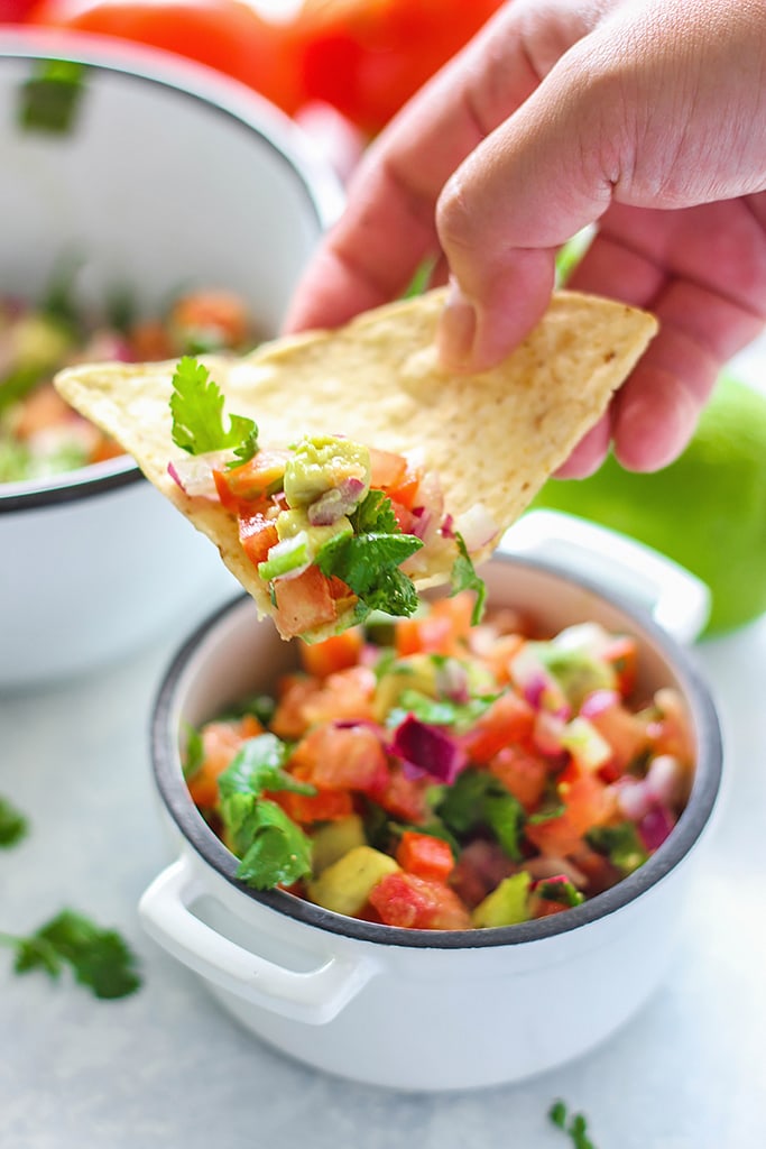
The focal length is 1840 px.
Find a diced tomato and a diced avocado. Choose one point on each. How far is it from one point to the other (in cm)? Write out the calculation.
Diced tomato: pixel (418, 903), depth ~ 30.9 cm
Diced avocado: pixel (350, 879), depth ~ 31.4 cm
Offset in the image plane ~ 1.2 cm
Depth offset = 31.4 - 30.9 = 0.5 cm
Straight-line distance = sqrt(offset in the image plane**2 + depth offset**2) = sqrt(1.2**2 + 0.5**2) = 1.3 cm
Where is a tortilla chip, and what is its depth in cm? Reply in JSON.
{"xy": [391, 404], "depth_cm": 33.4}
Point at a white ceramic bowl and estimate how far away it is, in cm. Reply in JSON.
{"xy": [434, 973], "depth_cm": 29.4}
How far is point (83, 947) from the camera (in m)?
0.348
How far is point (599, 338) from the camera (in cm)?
31.6
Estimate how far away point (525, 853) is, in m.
0.335
